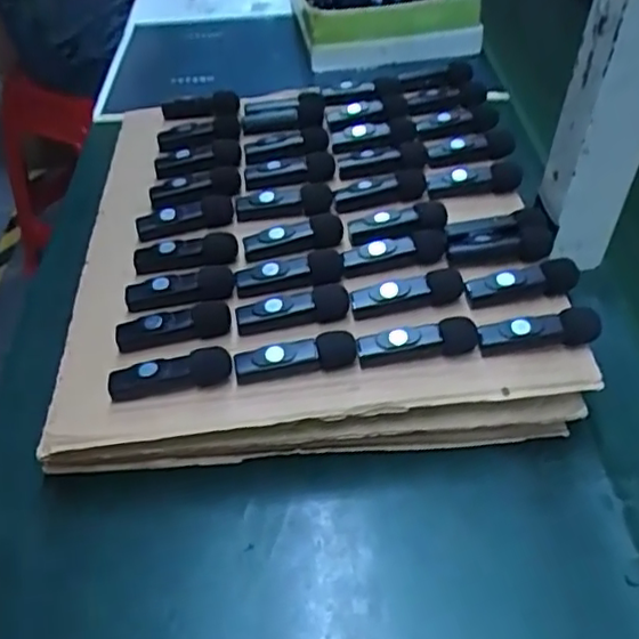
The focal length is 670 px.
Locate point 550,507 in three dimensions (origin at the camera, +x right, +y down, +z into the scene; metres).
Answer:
(0.119, 0.097, 0.348)

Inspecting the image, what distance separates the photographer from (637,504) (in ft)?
1.144

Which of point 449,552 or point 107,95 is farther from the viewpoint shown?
point 107,95

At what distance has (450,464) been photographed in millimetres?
372

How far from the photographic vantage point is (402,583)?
0.330m

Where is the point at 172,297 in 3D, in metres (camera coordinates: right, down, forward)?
(-0.088, -0.013, 0.402)

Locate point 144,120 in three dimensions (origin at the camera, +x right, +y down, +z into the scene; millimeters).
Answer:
(-150, -170, 576)

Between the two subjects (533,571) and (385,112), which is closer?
(533,571)

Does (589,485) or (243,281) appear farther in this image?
(243,281)

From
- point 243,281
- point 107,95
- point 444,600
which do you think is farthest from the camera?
point 107,95

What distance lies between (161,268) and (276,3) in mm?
517

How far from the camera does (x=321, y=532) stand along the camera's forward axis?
354 mm

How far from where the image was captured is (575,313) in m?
0.362

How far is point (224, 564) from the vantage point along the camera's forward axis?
342mm

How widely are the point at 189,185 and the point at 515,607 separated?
1.087 feet

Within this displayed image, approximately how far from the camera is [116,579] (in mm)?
340

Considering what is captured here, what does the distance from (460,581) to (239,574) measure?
0.360 ft

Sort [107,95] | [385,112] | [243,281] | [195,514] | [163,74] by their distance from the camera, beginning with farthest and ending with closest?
[163,74]
[107,95]
[385,112]
[243,281]
[195,514]

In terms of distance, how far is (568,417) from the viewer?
362 mm

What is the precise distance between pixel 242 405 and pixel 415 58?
459mm

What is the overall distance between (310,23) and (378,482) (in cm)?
45.5

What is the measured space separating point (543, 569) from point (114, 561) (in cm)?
21.5

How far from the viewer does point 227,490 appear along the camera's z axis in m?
0.372
